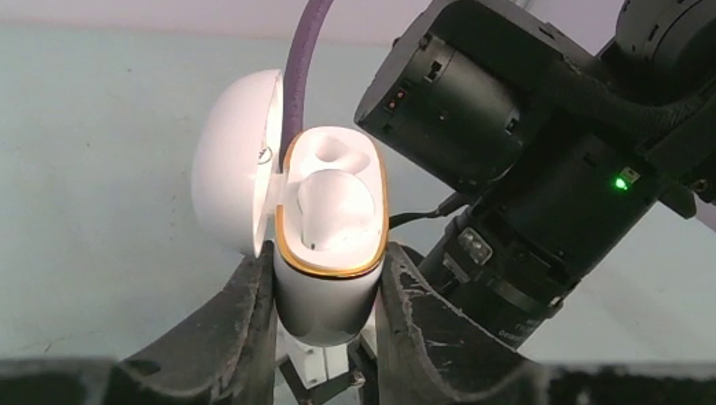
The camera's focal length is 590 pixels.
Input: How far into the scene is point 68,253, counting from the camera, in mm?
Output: 372
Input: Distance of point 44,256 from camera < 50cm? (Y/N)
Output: Y
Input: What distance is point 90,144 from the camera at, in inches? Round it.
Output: 18
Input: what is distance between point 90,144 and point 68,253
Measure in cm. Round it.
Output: 12
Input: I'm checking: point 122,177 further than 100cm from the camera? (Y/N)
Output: N
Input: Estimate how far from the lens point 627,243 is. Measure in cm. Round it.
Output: 63
